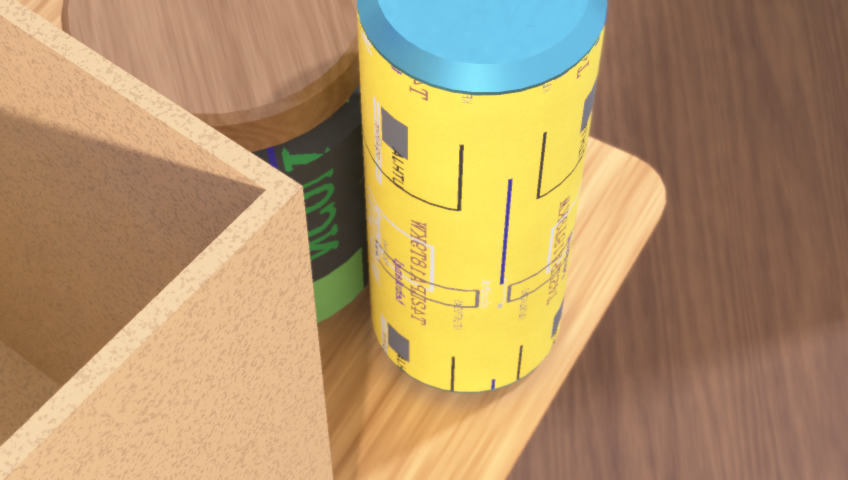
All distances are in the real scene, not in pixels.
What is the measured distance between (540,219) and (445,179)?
3.0 centimetres

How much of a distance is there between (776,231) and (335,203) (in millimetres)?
1030

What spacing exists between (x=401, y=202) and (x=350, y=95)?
3.3cm

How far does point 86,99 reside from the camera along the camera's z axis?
267mm

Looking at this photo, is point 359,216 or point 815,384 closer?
point 359,216

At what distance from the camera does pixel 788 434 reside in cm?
124.4

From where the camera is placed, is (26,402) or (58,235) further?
(26,402)

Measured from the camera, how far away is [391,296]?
38.9cm

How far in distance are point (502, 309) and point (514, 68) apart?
88 mm

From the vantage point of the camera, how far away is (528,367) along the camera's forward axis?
1.351 feet

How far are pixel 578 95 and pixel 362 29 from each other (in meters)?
0.048

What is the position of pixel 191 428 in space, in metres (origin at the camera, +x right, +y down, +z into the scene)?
(-0.039, 0.032, 0.259)

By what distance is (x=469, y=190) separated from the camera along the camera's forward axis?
1.101ft

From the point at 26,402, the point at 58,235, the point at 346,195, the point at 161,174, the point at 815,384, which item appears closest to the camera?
the point at 161,174

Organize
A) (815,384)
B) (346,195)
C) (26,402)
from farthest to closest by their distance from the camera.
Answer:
(815,384) > (26,402) > (346,195)

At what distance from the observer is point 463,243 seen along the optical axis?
0.353 meters

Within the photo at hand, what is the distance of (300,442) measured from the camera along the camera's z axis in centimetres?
30.6

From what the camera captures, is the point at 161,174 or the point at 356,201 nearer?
the point at 161,174

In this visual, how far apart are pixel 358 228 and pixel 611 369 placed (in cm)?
89.9

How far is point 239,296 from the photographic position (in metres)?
0.247

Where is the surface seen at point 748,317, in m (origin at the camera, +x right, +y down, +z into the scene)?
(0.278, 0.066, 1.307)

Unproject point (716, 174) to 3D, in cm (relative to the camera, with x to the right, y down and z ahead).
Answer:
(26.7, -6.0, 139.3)

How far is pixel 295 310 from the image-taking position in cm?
26.9
